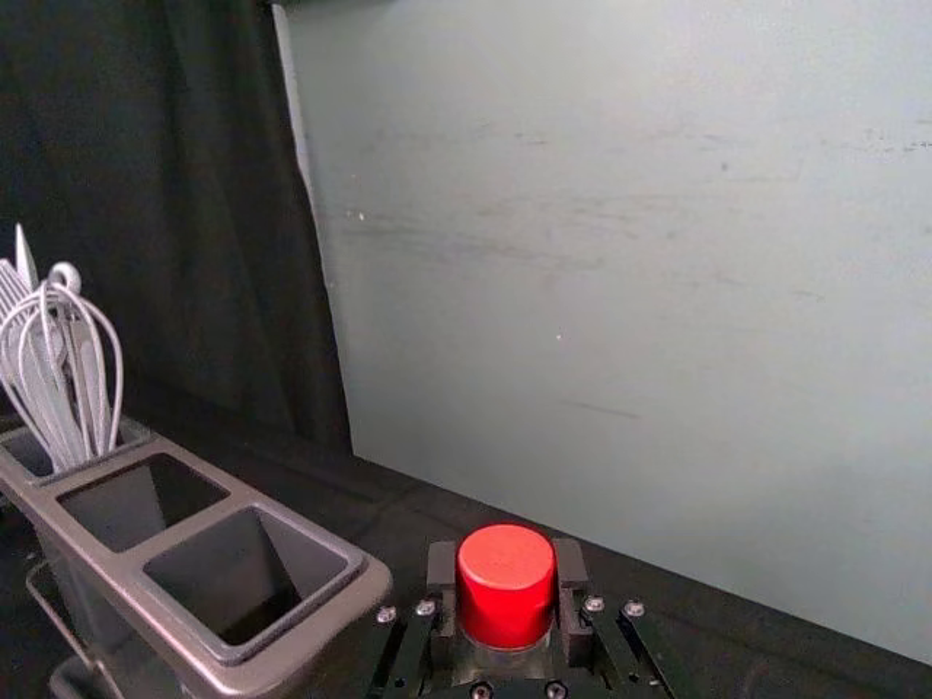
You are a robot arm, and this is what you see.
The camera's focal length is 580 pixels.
Grasp planning: width of the red cap? No need to be exact. Answer: 2 centimeters
How far back from the lens is the red cap? No need to be exact. Answer: 14 centimeters
